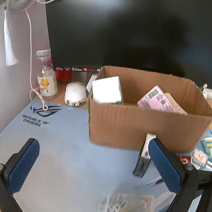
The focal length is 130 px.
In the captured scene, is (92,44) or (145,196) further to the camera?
(92,44)

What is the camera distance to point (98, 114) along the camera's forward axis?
194 millimetres

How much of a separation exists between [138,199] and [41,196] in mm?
146

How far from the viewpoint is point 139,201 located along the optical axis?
0.455 feet

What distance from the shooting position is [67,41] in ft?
0.88

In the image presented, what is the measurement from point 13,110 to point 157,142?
0.37 meters

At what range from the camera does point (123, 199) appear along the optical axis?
143mm

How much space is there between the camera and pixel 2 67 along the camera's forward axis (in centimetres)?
24.2

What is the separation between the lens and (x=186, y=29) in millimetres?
215

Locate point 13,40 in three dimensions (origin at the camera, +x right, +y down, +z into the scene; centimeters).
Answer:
(-23.7, -17.0, 24.0)

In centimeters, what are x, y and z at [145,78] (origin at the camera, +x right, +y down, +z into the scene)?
(9.7, -6.6, 30.2)

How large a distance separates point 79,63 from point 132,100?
0.561 ft

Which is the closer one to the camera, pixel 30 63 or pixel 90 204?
pixel 90 204

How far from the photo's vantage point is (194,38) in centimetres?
22.4

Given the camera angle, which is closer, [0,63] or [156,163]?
[156,163]

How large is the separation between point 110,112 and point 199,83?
0.30m

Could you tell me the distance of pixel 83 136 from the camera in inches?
10.30
